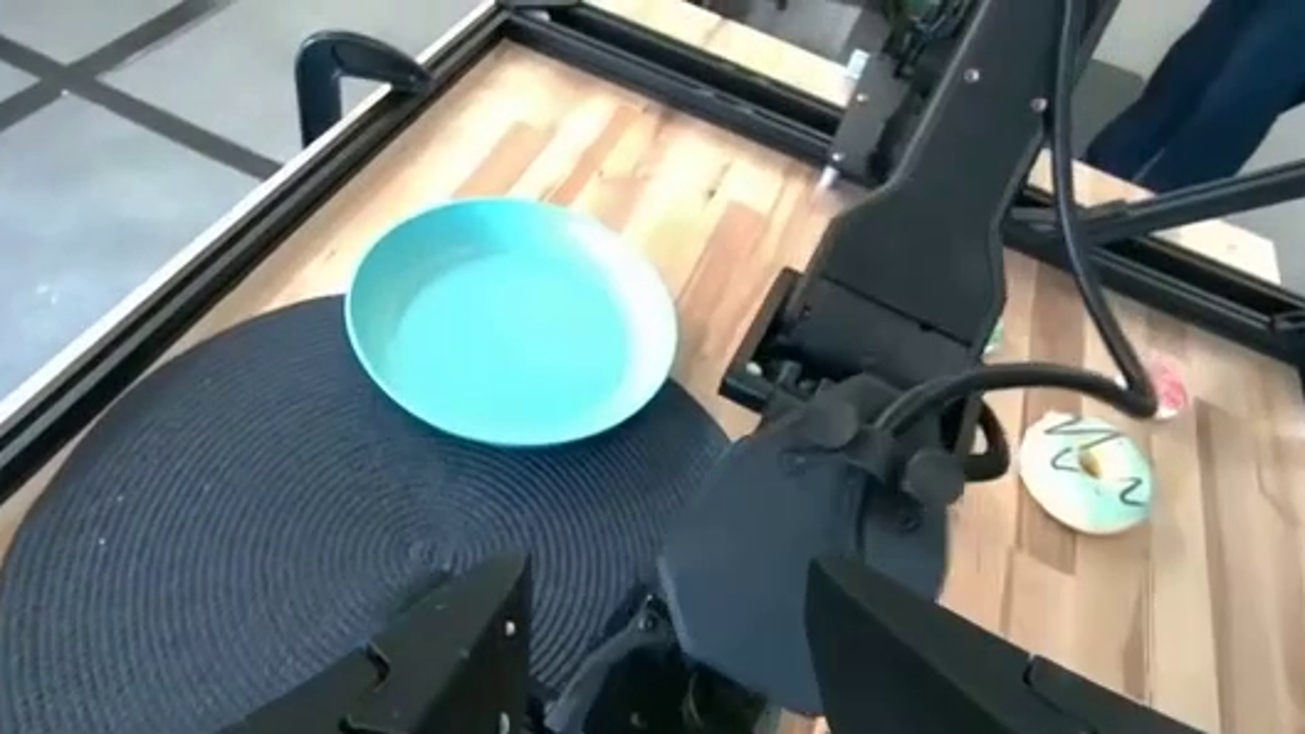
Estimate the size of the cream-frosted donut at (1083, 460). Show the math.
Physical size ≈ 8.2 cm
Opposite edges: (1022, 473), (1150, 473)
Size in pixels = 1150 - 1022 = 128 px
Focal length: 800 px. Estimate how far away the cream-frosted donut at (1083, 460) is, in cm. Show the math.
Distance = focal length * physical size / size in pixels = 800 * 8.2 / 128 = 51.2 cm
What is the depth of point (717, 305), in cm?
57.8
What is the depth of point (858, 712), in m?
0.090
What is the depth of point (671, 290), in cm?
57.8
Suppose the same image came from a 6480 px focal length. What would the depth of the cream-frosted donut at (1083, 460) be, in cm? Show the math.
Distance = focal length * physical size / size in pixels = 6480 * 8.2 / 128 = 415.1 cm
